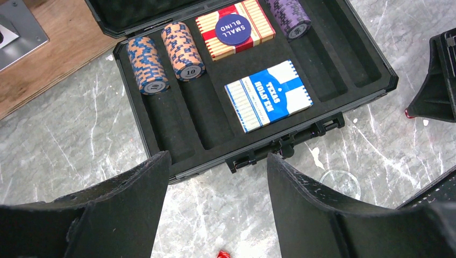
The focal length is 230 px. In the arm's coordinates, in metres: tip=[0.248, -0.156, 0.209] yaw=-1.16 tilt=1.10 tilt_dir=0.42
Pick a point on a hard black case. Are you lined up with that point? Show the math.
Hard black case: at (344, 59)
Where the gripper would land if it went straight down: (223, 170)
Gap right in the image ≈ 0.169 m
Gap up in the image ≈ 0.155 m
Image right, in the arm's axes = (cos(yaw), sin(yaw)) = (cos(-1.16), sin(-1.16)) = (0.399, -0.917)
Image up, in the arm's axes = (-sin(yaw), cos(yaw)) = (0.917, 0.399)
Move = gap right × image right + gap up × image up = 0.169 × (0.399, -0.917) + 0.155 × (0.917, 0.399) = (0.210, -0.093) m
Target = tip + move = (0.248, -0.156) + (0.210, -0.093) = (0.458, -0.249) m
Distance to move = √(0.210² + (-0.093)²) = 0.230 m
Lined up (within 0.02 m)? 0.230 ≥ 0.02, so no
